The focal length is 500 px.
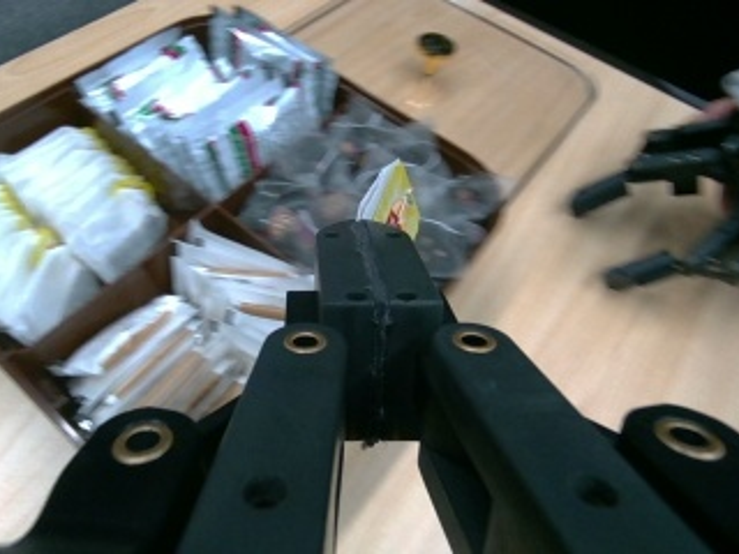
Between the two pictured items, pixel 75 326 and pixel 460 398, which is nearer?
pixel 460 398

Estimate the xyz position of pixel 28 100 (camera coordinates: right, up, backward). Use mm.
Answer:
(-197, 102, -271)

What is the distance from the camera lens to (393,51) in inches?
17.74

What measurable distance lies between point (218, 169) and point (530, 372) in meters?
0.259

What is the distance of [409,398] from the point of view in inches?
3.61

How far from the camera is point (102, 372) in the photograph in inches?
8.23

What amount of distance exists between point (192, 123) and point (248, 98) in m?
0.038

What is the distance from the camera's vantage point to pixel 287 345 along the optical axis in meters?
0.078

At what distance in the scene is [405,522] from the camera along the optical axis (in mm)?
252

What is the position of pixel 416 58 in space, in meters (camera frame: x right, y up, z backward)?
(0.041, 0.194, -0.451)

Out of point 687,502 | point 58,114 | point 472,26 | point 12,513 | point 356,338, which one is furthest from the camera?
point 472,26

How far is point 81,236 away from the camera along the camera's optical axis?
10.27 inches

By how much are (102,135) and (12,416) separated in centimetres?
17.3

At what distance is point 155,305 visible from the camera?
0.789 feet

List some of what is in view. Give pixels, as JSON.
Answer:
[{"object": "small yellow-and-white sachet", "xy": [389, 201]}]

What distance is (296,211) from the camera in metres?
0.273

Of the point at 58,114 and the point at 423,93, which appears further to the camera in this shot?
the point at 423,93

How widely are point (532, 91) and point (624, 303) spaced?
211mm
